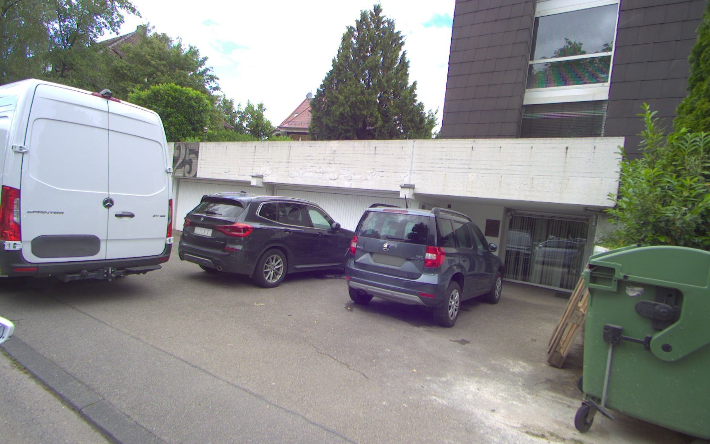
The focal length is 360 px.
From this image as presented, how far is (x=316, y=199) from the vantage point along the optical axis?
1167 centimetres

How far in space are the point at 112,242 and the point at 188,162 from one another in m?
10.3

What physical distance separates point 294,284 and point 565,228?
7602 millimetres

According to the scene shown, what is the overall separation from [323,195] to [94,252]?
7.38 metres

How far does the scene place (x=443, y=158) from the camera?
29.2ft

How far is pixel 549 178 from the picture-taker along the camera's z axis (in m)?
7.75

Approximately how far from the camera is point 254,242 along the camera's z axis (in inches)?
244

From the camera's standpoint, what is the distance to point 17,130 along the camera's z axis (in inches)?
157

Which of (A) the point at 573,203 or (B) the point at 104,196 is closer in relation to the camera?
(B) the point at 104,196

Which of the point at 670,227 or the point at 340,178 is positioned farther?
the point at 340,178

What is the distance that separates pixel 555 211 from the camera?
9901 millimetres

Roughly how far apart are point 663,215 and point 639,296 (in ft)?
4.94

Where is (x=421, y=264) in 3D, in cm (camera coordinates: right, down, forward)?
(90, 44, 505)

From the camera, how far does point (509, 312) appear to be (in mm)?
6795

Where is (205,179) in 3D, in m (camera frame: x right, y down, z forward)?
(-5.72, -1.92, 13.77)

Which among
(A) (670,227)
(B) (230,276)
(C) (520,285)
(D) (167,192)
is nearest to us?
(A) (670,227)

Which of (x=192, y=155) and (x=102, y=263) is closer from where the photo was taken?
(x=102, y=263)

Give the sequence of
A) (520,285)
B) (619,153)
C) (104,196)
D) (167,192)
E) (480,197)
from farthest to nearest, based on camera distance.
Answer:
(520,285), (480,197), (167,192), (104,196), (619,153)

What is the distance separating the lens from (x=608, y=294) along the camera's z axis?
271cm

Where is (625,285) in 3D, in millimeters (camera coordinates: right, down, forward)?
(1958, 374, 2662)

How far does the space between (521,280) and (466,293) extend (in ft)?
18.8

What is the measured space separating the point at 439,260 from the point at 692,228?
267 centimetres

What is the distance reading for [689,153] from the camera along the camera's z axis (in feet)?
13.3
